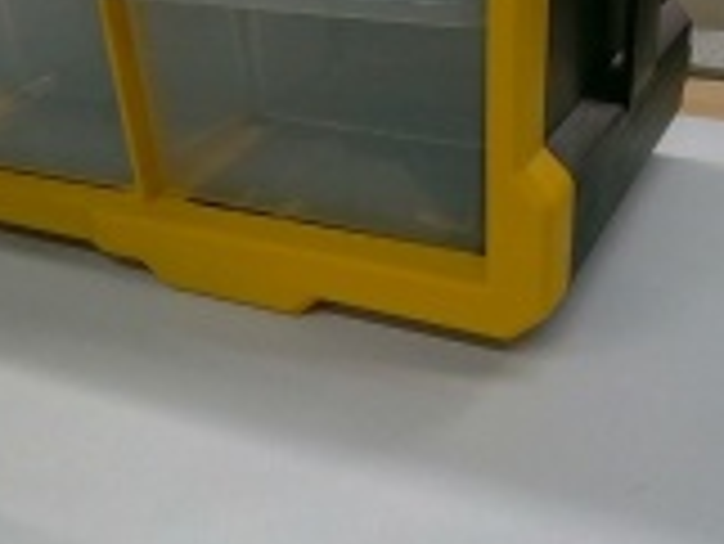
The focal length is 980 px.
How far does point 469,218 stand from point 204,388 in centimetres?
8.5

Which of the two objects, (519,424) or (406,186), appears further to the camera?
(406,186)

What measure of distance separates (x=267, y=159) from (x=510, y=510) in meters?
0.129

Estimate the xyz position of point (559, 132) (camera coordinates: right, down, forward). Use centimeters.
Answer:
(5.0, -3.5, 25.8)

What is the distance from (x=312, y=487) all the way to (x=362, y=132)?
0.099 metres

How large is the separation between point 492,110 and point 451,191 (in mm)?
34

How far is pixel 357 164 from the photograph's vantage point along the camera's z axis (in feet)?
0.906

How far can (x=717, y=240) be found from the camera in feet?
1.031

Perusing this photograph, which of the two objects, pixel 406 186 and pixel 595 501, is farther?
pixel 406 186

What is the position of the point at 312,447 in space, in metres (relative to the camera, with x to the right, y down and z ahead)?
(-0.013, 0.044, 0.241)

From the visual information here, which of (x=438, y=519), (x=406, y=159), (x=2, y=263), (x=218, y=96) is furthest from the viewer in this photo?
(x=2, y=263)

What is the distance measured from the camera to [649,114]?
0.318m

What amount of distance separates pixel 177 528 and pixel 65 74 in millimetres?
161

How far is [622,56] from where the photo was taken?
0.285 meters

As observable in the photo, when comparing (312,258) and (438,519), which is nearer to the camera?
(438,519)

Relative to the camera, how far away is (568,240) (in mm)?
257

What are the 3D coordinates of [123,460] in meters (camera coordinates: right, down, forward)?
(-0.060, 0.048, 0.241)

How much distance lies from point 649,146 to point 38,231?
0.710ft

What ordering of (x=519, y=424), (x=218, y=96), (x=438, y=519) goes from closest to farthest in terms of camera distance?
(x=438, y=519), (x=519, y=424), (x=218, y=96)

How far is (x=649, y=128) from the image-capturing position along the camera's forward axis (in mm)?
324

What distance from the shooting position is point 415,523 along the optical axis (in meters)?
0.216

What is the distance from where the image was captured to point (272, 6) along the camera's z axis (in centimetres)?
24.6

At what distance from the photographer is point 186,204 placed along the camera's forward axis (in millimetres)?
309
